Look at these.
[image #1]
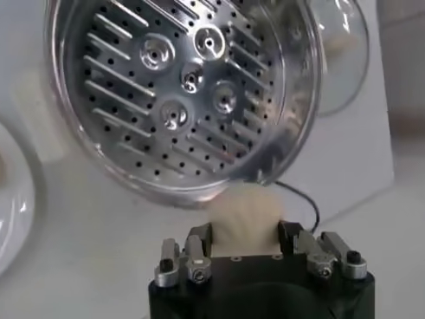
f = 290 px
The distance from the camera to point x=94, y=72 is 325mm.
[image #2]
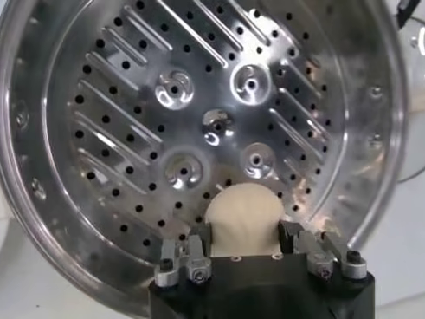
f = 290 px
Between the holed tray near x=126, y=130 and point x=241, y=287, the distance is 172mm.
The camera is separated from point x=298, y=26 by 276mm.
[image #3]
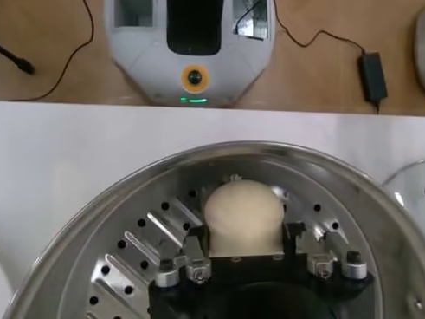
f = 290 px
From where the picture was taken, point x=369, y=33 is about 1249mm away.
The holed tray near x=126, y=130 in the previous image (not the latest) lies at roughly 254mm from the camera.
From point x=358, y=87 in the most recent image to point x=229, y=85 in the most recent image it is 659mm.
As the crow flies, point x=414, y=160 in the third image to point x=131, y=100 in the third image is 947mm.
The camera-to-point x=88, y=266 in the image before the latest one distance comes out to 200mm.
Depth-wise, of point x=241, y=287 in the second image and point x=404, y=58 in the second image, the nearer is point x=241, y=287 in the second image.
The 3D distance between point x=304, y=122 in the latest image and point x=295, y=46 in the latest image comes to 926mm.
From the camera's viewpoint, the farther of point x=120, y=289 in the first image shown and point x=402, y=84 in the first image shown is point x=402, y=84 in the first image shown.
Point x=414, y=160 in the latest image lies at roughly 431mm from the camera.
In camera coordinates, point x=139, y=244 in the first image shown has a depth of 522mm.
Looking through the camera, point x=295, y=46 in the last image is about 1206mm away.
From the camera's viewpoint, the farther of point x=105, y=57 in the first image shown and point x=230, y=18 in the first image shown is point x=230, y=18 in the first image shown.
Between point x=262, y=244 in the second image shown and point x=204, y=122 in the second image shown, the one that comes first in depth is point x=262, y=244 in the second image shown.
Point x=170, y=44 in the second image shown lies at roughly 250mm from the camera.
